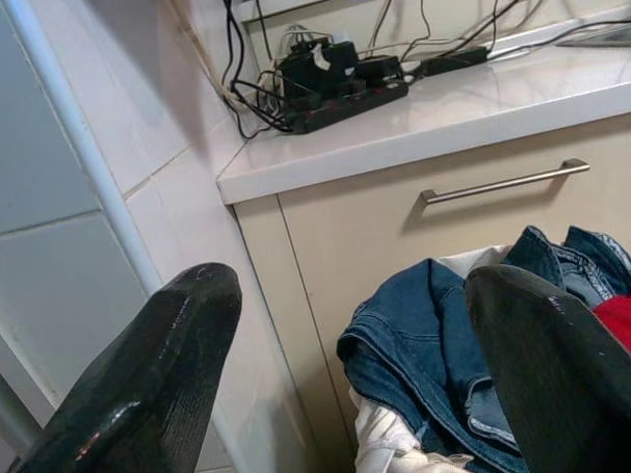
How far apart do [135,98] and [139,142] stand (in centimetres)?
4.1

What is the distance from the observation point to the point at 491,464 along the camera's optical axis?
1.008 ft

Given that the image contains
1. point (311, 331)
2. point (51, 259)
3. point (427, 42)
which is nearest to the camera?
point (51, 259)

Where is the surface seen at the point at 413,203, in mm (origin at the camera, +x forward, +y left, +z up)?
(555, -129, 44)

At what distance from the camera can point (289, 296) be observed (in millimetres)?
617

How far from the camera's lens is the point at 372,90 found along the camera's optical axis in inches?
29.09

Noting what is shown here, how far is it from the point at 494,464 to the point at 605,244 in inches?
11.08

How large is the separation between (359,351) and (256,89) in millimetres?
525

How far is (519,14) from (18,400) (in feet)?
3.502

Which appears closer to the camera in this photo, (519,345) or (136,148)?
(519,345)

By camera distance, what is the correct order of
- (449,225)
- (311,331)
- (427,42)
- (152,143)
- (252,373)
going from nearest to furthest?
(152,143), (252,373), (449,225), (311,331), (427,42)

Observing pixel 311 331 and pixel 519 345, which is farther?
pixel 311 331

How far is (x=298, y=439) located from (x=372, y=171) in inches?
16.49

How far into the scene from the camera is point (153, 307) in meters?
0.074

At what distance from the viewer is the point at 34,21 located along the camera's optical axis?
9.67 inches

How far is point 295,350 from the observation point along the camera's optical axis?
2.174ft

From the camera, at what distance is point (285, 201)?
55.2cm

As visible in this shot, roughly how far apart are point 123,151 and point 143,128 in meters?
0.050

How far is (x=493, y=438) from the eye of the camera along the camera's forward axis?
0.317 meters

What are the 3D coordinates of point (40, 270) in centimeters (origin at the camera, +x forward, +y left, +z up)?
(31.0, 20.1, -2.5)

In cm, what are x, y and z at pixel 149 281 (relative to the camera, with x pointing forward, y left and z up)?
(32.1, 12.5, -3.4)

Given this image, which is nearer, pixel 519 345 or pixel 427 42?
pixel 519 345

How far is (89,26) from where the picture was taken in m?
0.303
